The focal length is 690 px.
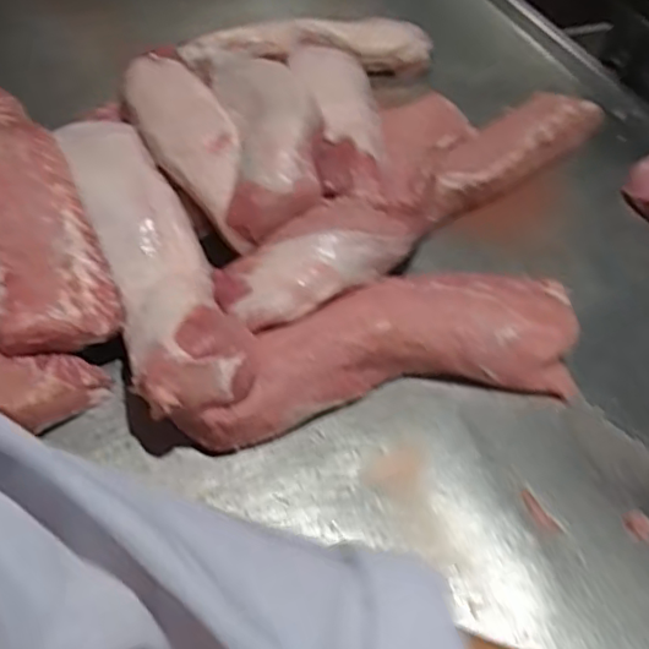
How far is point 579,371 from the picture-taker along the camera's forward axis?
786 millimetres

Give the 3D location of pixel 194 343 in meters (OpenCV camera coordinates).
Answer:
(-0.121, 0.018, 0.636)

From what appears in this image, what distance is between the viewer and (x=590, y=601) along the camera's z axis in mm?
603

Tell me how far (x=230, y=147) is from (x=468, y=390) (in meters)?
0.406

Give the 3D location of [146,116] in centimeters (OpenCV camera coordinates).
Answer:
(-22.7, -26.4, 87.2)

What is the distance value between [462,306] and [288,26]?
0.659m

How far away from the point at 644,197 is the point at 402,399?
19.74 inches

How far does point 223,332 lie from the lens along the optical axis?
64.7cm

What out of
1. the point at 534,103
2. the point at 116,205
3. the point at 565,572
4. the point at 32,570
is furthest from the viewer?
the point at 534,103

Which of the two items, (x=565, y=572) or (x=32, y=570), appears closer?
(x=32, y=570)

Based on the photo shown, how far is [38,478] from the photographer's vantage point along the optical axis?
24.0 cm

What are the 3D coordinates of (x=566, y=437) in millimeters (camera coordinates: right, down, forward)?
(257, 120, 728)

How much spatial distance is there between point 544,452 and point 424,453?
128 millimetres

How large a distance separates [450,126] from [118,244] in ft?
1.743

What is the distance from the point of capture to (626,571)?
0.626 metres

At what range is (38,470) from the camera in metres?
0.238

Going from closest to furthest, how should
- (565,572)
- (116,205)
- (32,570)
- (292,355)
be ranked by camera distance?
(32,570) < (565,572) < (292,355) < (116,205)

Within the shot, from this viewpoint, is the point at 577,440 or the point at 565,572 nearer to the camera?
the point at 565,572

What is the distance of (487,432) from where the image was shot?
720mm

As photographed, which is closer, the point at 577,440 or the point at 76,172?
the point at 577,440

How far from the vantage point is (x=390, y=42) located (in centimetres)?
121.5

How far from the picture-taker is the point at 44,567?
0.785 feet

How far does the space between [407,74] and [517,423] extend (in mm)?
729
